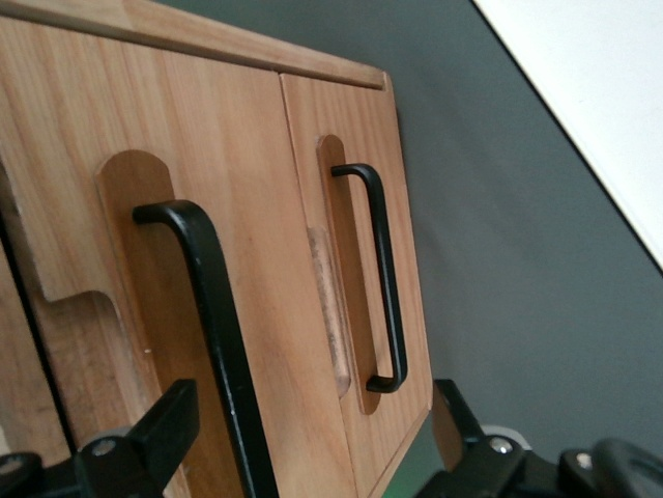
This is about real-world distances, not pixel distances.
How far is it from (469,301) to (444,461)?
27.6 cm

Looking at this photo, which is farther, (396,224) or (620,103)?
(396,224)

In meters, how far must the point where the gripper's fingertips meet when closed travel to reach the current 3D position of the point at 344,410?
0.138

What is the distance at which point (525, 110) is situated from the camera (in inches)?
12.40

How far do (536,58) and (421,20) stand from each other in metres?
0.102

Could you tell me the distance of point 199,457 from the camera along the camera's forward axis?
6.69 inches

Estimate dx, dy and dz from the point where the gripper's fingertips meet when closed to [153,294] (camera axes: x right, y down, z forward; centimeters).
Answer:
(-6.2, -3.6, 0.1)

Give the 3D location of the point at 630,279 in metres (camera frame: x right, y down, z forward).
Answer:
(0.227, 0.023, 0.305)

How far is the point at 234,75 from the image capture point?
206 mm

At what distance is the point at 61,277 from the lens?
132mm

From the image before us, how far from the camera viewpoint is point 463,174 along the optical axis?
0.353 metres

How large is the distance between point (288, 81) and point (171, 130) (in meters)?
0.098

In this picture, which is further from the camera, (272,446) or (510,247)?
(510,247)

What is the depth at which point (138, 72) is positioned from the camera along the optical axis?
159 millimetres

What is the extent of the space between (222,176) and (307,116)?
0.287 feet

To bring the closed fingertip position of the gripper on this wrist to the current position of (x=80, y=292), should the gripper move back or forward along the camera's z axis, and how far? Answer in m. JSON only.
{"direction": "back", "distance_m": 0.018}

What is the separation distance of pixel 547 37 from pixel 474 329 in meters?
0.252

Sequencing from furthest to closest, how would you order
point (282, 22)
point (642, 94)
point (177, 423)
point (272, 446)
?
point (282, 22) → point (642, 94) → point (272, 446) → point (177, 423)

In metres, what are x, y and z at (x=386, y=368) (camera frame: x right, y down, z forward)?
(0.041, 0.096, 0.322)

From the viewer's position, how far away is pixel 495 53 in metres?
0.316

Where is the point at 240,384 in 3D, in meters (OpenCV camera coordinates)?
(-0.037, 0.052, 0.153)

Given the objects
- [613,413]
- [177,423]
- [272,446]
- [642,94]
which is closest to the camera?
[177,423]

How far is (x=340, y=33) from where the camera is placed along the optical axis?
0.382 meters

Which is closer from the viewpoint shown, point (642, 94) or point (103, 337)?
point (103, 337)

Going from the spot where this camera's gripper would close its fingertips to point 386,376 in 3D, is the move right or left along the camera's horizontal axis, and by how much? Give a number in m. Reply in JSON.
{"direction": "right", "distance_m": 0.050}

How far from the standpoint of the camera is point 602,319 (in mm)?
322

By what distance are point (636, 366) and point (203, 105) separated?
36.8cm
